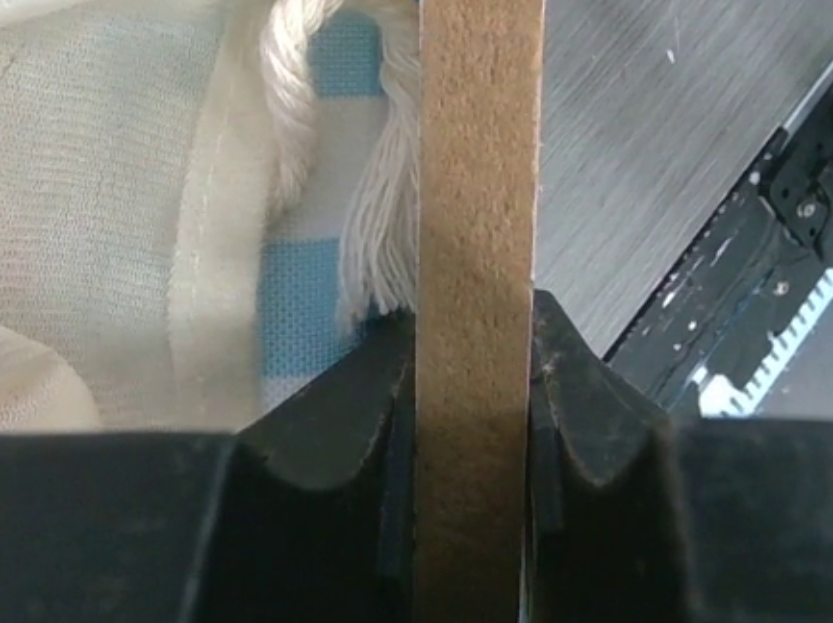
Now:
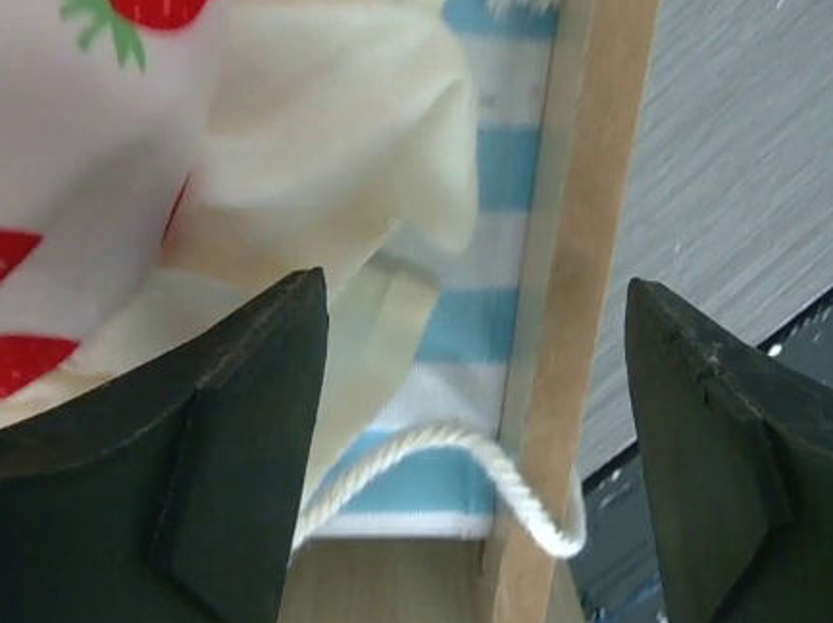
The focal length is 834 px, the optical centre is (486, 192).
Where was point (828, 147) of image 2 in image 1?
[583, 269]
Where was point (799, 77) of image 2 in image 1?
[559, 230]
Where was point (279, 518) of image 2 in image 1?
on the gripper
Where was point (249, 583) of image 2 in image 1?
on the gripper
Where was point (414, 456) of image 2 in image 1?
hidden
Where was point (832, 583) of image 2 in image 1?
on the gripper
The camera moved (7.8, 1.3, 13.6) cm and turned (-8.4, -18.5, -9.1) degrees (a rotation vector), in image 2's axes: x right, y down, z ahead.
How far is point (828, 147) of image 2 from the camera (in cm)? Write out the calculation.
Same point in image 1: (583, 269)
Lens distortion: small
With the camera's turn undone = (583, 269) rotated by (8.4, 18.5, 9.1) degrees = (870, 186)
Shift in x = 870 - 828 = 42 px
Pixels from centre = 870 - 486 = 384 px
Depth = (focal length * move right - pixels from centre * move ahead) / shift = (834 * 7.8 - 384 * 13.6) / 42 = (6505.2 - 5222.4) / 42 = 1282.8 / 42 = 30.5 cm
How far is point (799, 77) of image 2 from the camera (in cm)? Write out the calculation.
Same point in image 1: (559, 230)
Lens distortion: small
With the camera's turn undone = (559, 230) rotated by (8.4, 18.5, 9.1) degrees = (851, 140)
Shift in y = 140 - 77 = 63 px
Pixels from centre = 140 - 192 = -52 px
Depth = (focal length * move down - pixels from centre * move ahead) / shift = (834 * 1.3 - (-52) * 13.6) / 63 = (1084.2 - (-707.2)) / 63 = 1791.4 / 63 = 28.4 cm
